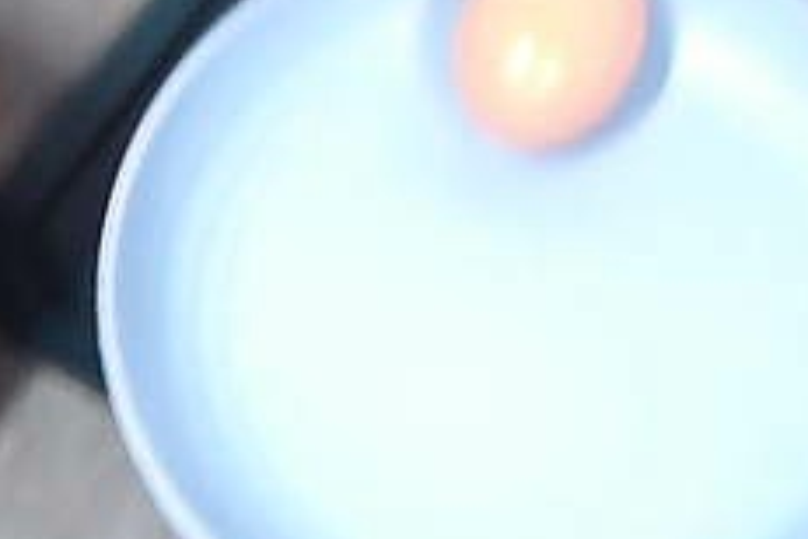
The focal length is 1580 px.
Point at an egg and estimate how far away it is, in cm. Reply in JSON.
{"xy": [547, 43], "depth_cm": 36.0}
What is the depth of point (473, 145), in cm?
38.7
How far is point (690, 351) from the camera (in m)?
0.37
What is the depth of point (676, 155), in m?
0.39
